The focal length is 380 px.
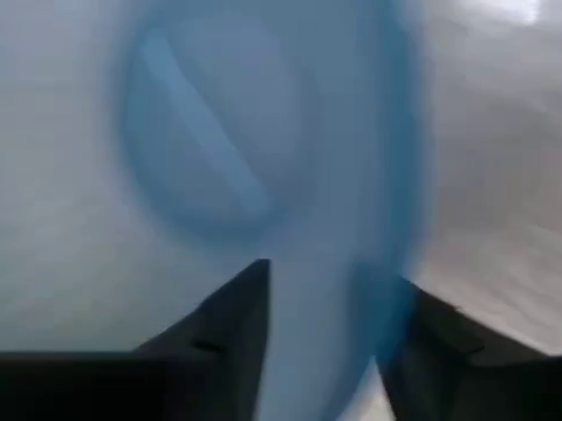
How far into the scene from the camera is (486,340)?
62 millimetres

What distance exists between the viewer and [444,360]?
0.06 m

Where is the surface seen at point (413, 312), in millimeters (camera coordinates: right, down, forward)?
(26, 20, 74)

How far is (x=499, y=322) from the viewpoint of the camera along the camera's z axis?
4.34 inches

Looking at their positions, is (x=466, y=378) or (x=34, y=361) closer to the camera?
(x=34, y=361)

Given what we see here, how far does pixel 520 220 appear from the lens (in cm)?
10.0

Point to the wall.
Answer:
(367, 235)

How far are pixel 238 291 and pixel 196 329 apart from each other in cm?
1.8

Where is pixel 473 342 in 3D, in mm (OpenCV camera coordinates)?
(32, 22, 62)

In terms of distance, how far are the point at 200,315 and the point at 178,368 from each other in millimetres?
34

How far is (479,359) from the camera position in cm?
5.6

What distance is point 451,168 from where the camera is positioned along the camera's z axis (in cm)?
11.0

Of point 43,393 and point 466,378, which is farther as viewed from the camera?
point 466,378

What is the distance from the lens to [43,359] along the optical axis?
0.04 m

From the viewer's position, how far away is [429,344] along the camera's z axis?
0.218 feet
